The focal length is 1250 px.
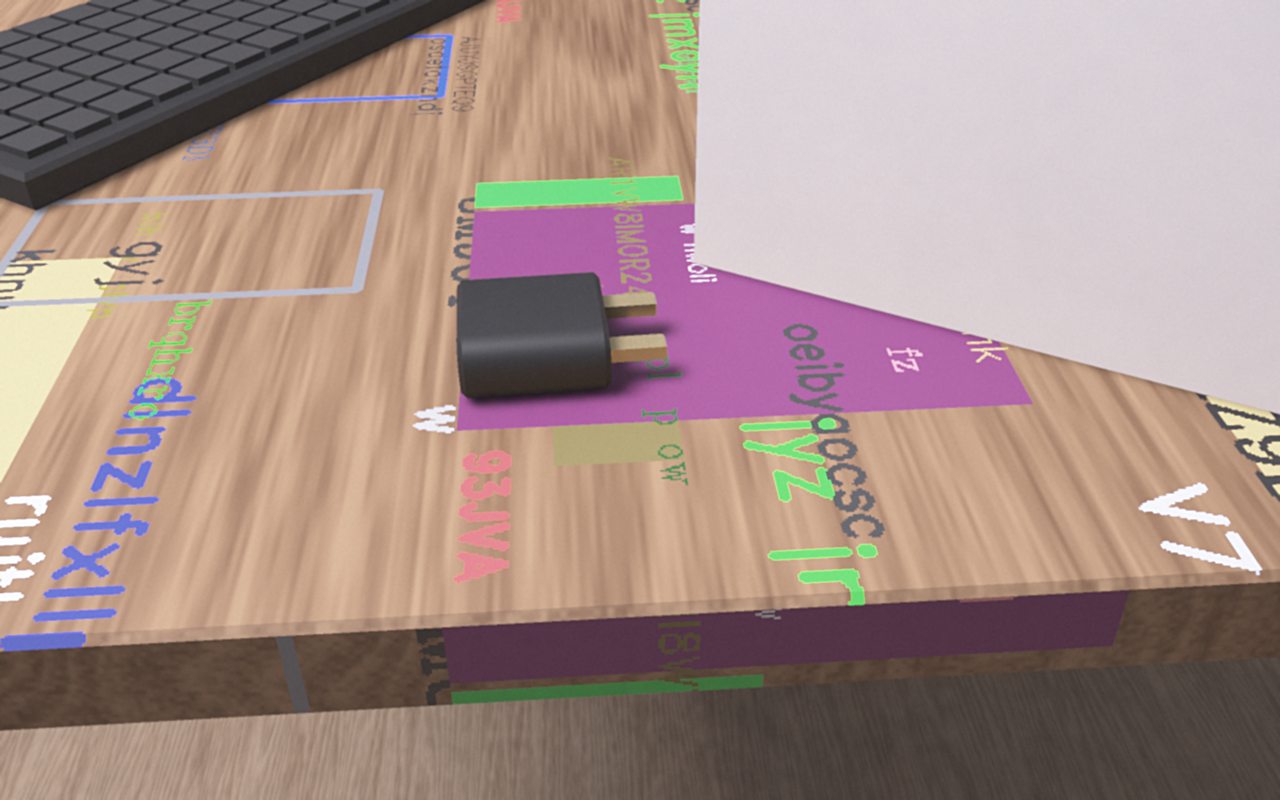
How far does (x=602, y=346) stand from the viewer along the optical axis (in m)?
0.33

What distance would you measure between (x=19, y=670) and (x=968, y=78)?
0.26 m

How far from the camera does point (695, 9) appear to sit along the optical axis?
0.59 m

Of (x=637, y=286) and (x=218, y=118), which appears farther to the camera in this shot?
(x=218, y=118)

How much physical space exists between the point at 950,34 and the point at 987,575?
13.7 centimetres

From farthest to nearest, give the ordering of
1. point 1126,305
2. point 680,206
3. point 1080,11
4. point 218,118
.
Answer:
point 218,118 > point 680,206 > point 1126,305 > point 1080,11

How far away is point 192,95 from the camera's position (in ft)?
1.54

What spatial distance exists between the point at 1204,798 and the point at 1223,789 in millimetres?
22

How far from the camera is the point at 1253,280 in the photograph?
31.2 centimetres

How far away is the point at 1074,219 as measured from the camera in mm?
326

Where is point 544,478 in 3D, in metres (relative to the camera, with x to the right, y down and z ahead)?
(-0.024, 0.019, 0.308)

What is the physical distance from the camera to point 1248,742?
44.99 inches

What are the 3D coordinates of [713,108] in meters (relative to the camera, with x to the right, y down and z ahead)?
(0.021, -0.084, 0.360)

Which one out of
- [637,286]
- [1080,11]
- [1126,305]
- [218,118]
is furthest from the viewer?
[218,118]

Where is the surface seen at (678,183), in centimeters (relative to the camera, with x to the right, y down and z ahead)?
(1.4, -7.6, 44.0)

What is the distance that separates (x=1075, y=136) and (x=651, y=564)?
0.500ft

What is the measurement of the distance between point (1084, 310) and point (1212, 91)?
0.07 meters

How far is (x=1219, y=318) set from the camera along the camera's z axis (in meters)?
0.32

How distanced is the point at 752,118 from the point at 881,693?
0.93 m

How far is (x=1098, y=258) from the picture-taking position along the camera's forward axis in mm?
328

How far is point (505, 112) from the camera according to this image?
0.49 m

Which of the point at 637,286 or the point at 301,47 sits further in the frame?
the point at 301,47

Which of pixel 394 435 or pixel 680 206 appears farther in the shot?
pixel 680 206
